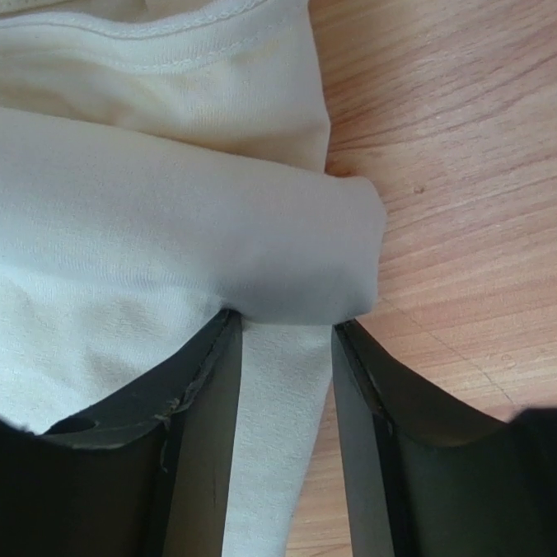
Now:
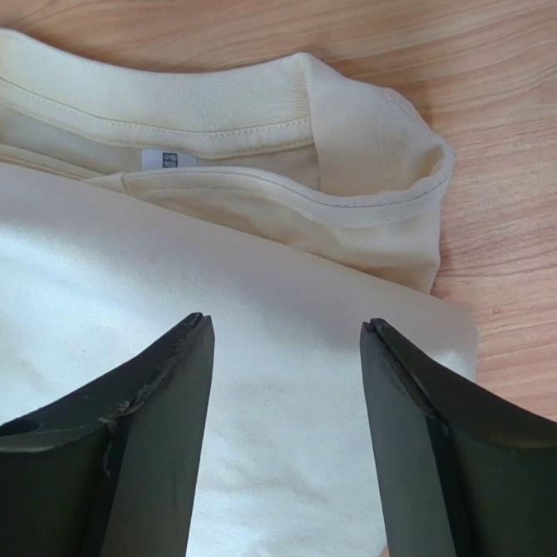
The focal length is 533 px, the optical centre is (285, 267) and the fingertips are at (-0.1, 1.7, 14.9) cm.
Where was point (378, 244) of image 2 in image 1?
[226, 97]
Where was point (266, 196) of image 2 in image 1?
[70, 53]
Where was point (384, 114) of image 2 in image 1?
out of view
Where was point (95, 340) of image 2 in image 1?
out of view
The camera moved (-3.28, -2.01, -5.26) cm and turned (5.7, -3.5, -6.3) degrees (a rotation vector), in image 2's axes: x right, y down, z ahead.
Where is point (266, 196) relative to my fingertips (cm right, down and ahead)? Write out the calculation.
Same point in image 1: (70, 53)
Lens distortion: small
Corrected for the turn = (70, 53) rotated by (-5.7, 3.5, 6.3) degrees = (134, 97)
Shift in x = 134 - 266 = -132 px
Pixels from centre = 134 - 285 = -151 px
Depth = (focal length * move right - pixels from centre * move ahead) / shift = (533 * (-3.28) - (-151) * (-5.26)) / (-132) = (-1748.24 - 794.26) / (-132) = -2542.5 / (-132) = 19.3 cm
Right of the camera = (x - centre x) * depth / focal length = (266 - 285) * 19.3 / 533 = -0.7 cm
Down from the camera = (y - centre y) * depth / focal length = (196 - 267) * 19.3 / 533 = -2.6 cm
From the fingertips = (right, down, depth) - fingertips = (-0.7, -2.6, 19.3) - (-0.1, 1.7, 14.9) = (-0.6, -4.3, 4.4) cm
Between the fingers? no
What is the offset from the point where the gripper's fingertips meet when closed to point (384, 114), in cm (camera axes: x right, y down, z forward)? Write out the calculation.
Same point in image 1: out of view, so can't triangulate
Depth by eye ~ 18.3 cm
Right of the camera = (x - centre x) * depth / focal length = (384 - 285) * 18.3 / 533 = 3.4 cm
Down from the camera = (y - centre y) * depth / focal length = (114 - 267) * 18.3 / 533 = -5.3 cm
From the fingertips = (right, down, depth) - fingertips = (3.4, -5.3, 18.3) - (-0.1, 1.7, 14.9) = (3.5, -7.0, 3.4) cm
Between the fingers? no
